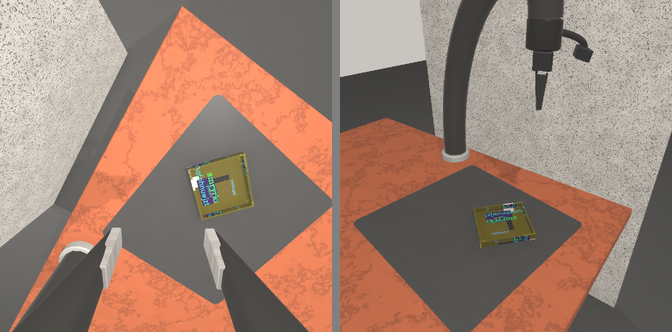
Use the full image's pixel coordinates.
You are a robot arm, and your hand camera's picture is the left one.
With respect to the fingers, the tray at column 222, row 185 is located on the right.
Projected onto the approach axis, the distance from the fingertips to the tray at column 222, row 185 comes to 9.9 in.
